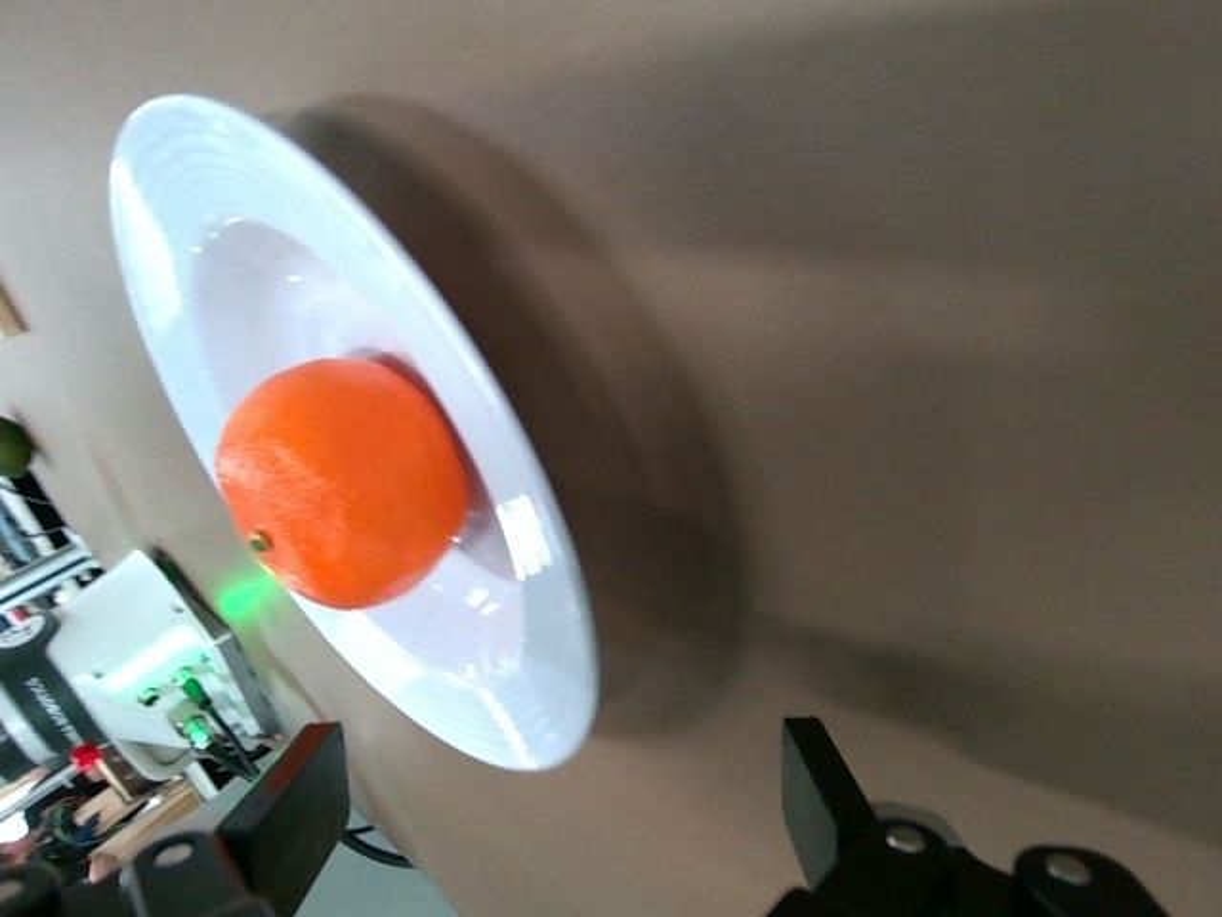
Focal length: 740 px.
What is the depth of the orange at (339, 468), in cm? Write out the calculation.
Real span ≈ 7.1 cm
Edge pixels: (281, 373), (413, 588)
Span in pixels = √((413 − 281)² + (588 − 373)²) = 252 px
Distance = focal length × real span / span in pixels = 740 × 7.1 / 252 = 20.8 cm
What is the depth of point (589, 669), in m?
0.188
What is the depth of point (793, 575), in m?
0.166
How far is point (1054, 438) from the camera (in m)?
0.113
